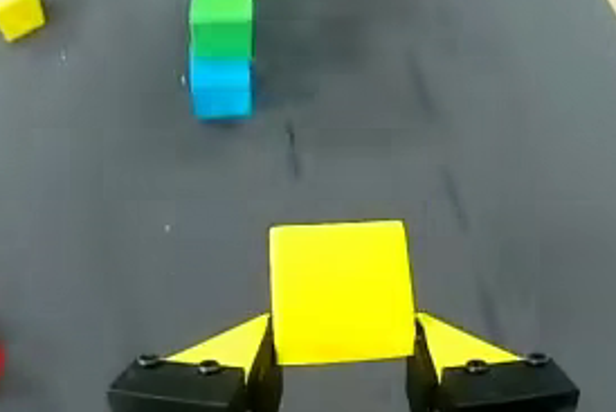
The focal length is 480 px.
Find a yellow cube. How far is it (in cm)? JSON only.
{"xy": [342, 309], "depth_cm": 10.4}
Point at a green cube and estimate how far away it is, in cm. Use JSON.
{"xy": [223, 12], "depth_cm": 21.0}
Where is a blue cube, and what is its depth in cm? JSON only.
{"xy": [219, 84], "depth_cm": 22.9}
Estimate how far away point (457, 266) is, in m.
0.24
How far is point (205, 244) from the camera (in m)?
0.22
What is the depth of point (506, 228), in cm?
25.1
